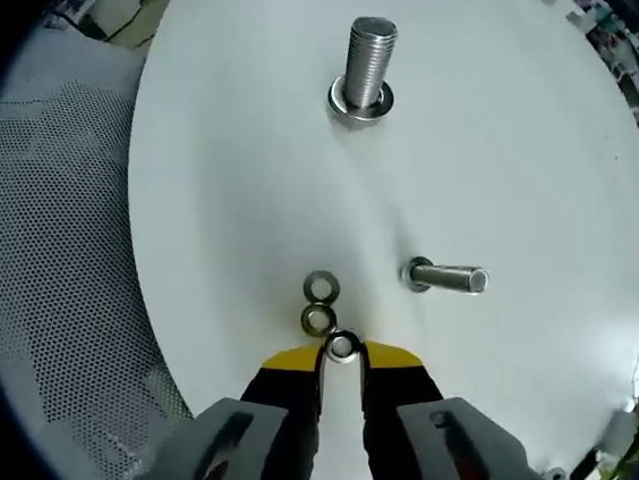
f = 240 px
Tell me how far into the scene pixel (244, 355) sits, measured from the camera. 123 millimetres.
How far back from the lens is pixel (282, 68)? 137 millimetres.
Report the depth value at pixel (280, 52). 138 millimetres.
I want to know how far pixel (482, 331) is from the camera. 120 millimetres.
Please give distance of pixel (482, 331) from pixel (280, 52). 240 millimetres.
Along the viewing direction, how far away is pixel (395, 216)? 127 millimetres.
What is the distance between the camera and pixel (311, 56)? 137 millimetres.
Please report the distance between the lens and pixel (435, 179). 128 millimetres.
